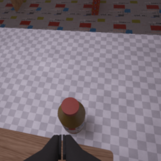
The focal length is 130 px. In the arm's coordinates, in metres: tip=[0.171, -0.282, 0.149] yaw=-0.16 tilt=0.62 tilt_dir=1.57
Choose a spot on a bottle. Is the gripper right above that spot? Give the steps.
Bottle: pixel (71, 118)
Going straight down, the gripper lands at: (71, 146)
Gap right in the picture ≈ 0.007 m
Gap up in the picture ≈ 0.039 m
Picture right, in the arm's axes = (cos(yaw), sin(yaw)) = (cos(-0.16), sin(-0.16)) = (0.987, -0.159)
Picture up, in the arm's axes = (-sin(yaw), cos(yaw)) = (0.159, 0.987)
Move = gap right · picture right + gap up · picture up = 0.007 · (0.987, -0.159) + 0.039 · (0.159, 0.987) = (0.013, 0.037) m
Goal = tip + move = (0.171, -0.282) + (0.013, 0.037) = (0.184, -0.245) m
Length of the move = √(0.013² + 0.037²) = 0.039 m
Lined up (within 0.02 m)? 0.039 ≥ 0.02, so no
